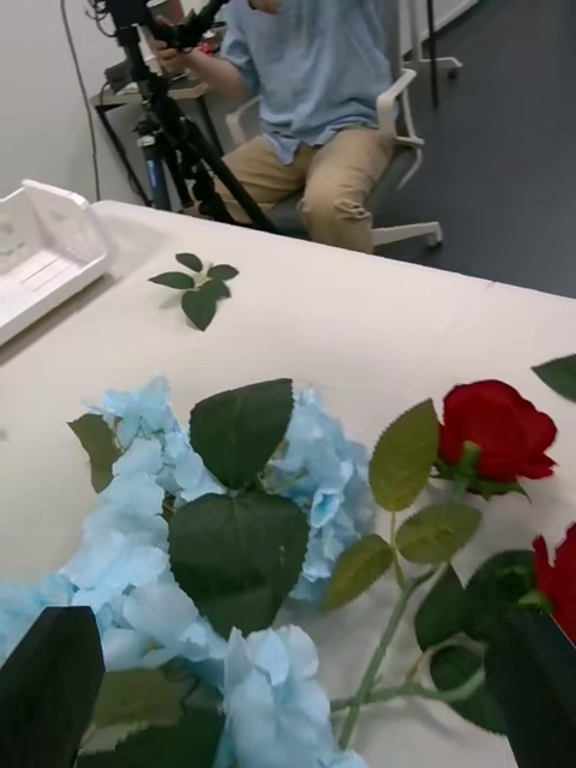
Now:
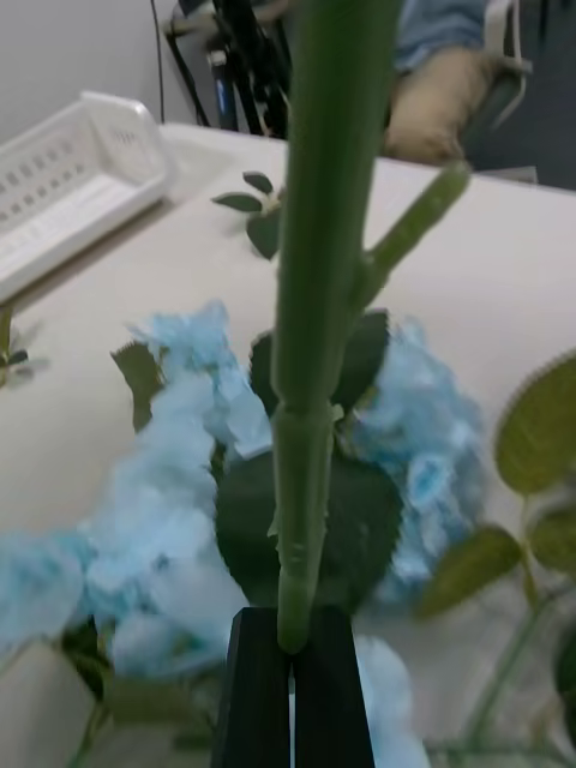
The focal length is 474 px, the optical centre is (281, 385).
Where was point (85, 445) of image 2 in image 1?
[48, 506]
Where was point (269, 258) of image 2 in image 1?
[202, 330]
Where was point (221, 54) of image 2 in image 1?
[149, 137]
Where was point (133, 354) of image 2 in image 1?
[90, 424]
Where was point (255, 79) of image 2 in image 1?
[182, 158]
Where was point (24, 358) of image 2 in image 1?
out of view
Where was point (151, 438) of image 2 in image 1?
[114, 494]
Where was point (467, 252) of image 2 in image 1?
[361, 321]
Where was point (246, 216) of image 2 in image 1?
[180, 292]
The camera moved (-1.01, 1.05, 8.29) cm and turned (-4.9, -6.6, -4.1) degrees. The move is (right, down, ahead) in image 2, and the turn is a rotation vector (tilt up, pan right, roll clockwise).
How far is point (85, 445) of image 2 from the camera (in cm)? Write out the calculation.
Match in image 1: (48, 506)
Lens distortion: small
Corrected for the turn = (48, 506) rotated by (4.9, 6.6, 4.1) degrees = (109, 445)
Shift in x = 109 - 85 = 24 px
Pixels from centre = 109 - 281 = -172 px
Depth = (focal length * move right - pixels from centre * move ahead) / shift = (474 * (-1.01) - (-172) * 8.29) / 24 = (-478.74 - (-1425.88)) / 24 = 947.14 / 24 = 39.5 cm
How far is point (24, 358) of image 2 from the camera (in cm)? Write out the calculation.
Match in image 1: out of view, so can't triangulate
Depth: about 49.1 cm
